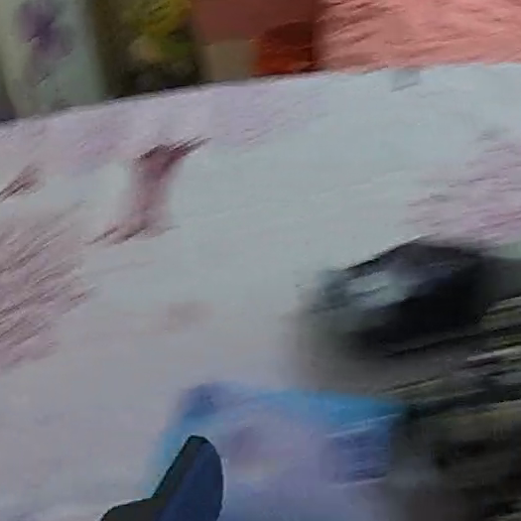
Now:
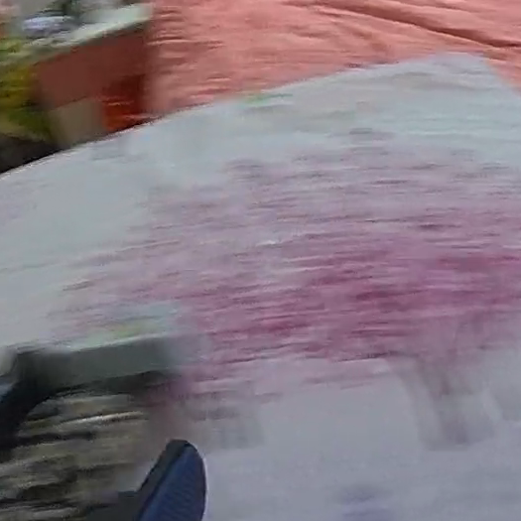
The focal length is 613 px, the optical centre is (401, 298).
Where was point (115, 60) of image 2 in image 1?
[277, 7]
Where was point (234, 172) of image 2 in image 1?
out of view
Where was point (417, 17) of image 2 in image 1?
out of view
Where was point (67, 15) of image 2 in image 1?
out of view
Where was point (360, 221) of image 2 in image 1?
out of view
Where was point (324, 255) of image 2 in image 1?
out of view
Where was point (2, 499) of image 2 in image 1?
out of view
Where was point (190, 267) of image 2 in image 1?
out of view
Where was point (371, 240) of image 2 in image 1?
out of view
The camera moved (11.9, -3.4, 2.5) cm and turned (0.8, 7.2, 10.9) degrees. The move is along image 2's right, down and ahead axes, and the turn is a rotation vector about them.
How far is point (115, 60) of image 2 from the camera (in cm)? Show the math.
Same point in image 1: (277, 7)
Lens distortion: too large to triangulate
Estimated depth ≈ 162.9 cm
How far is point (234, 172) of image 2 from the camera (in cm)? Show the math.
Same point in image 1: out of view, so can't triangulate
Estimated depth ≈ 32.0 cm
